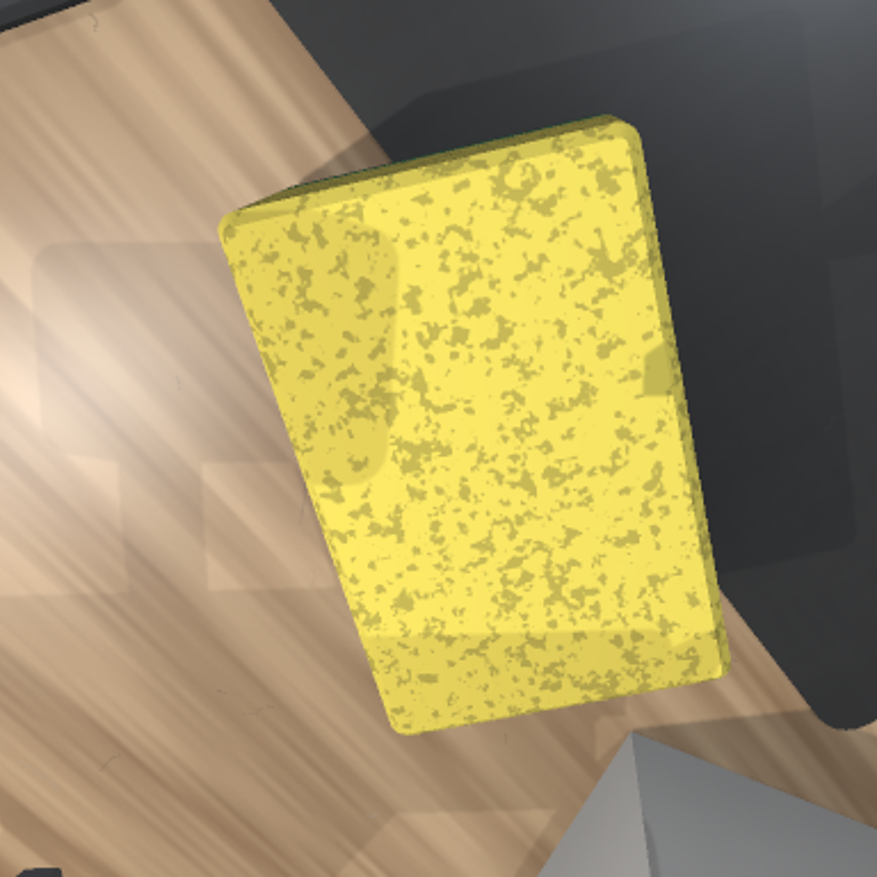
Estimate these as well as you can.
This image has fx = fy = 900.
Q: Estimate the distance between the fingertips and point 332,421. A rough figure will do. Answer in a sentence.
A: That's about 8 cm.
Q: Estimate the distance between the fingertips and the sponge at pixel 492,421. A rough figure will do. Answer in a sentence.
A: That's about 7 cm.
